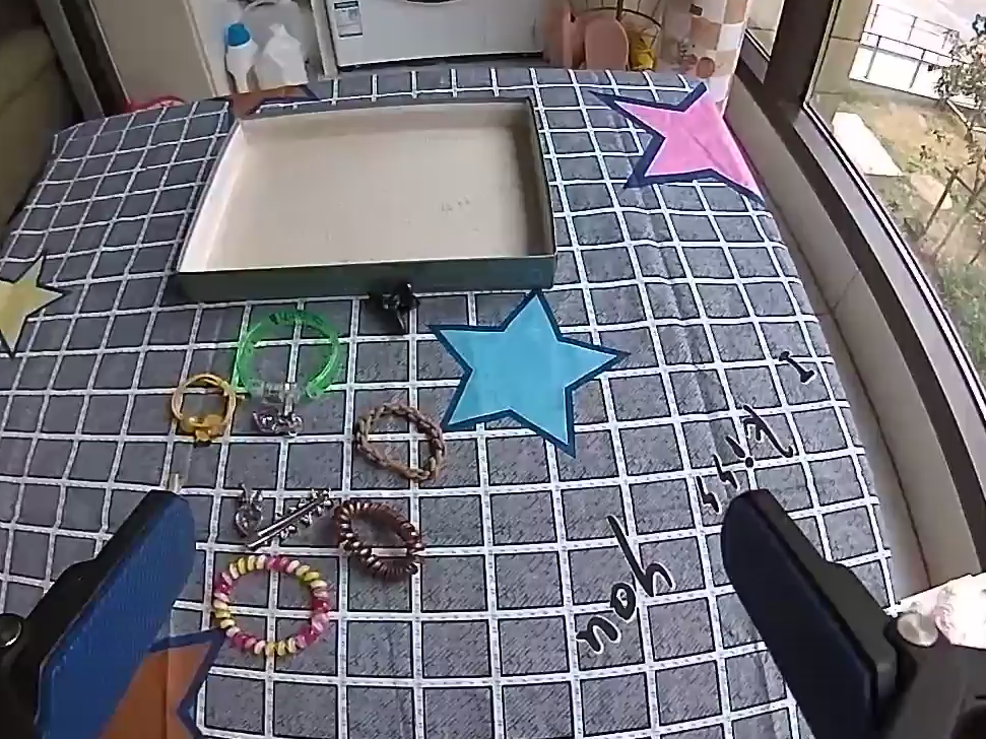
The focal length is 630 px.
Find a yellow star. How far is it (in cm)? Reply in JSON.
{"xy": [12, 301], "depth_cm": 48.8}
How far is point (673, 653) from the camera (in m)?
0.30
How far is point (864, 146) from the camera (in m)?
1.08
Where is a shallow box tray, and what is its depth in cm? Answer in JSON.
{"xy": [373, 196], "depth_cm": 52.8}
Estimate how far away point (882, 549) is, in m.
0.32
